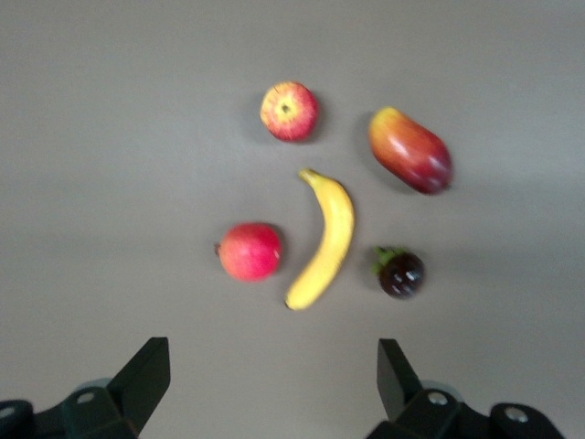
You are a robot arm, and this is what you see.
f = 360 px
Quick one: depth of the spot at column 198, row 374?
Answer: 0.553 meters
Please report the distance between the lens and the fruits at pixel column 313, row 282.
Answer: 0.468 meters
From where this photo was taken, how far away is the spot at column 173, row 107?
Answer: 0.492 meters
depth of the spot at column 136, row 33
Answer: 0.483 meters
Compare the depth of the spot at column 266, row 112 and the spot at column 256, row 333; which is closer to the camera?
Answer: the spot at column 266, row 112
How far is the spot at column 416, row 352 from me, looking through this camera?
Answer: 0.499 meters
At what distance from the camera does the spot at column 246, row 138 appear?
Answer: 0.486 meters
